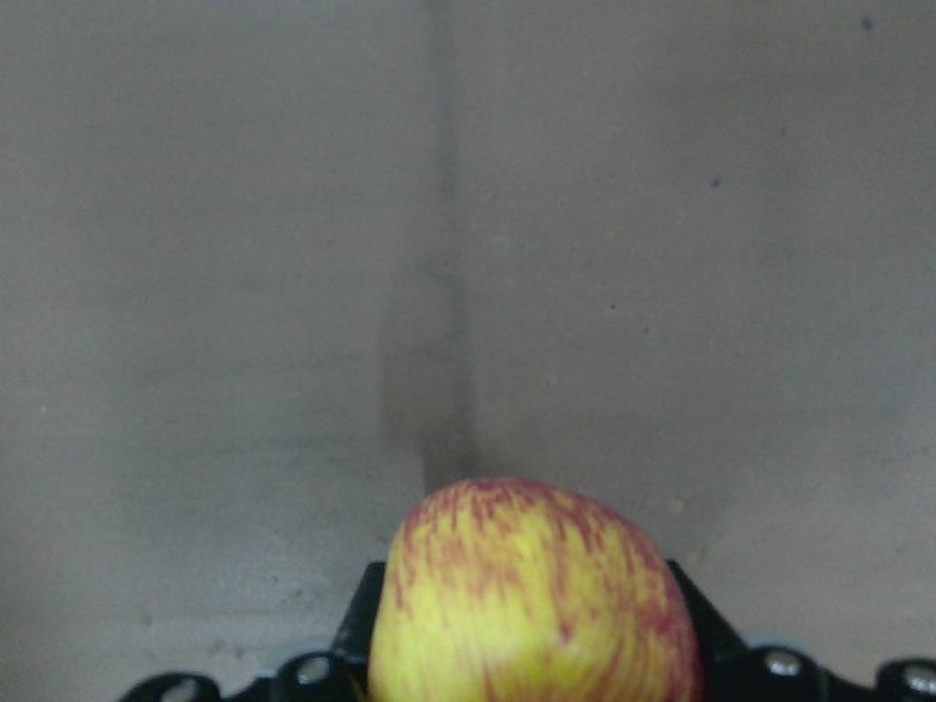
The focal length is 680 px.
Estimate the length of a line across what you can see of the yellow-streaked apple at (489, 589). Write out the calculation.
Physical span ≈ 5.1 cm
Endpoints: (383, 589), (677, 589)
Span in pixels = 677 − 383 = 294 px
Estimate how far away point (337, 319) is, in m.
0.157
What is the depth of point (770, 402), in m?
0.156
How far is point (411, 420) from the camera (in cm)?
15.9
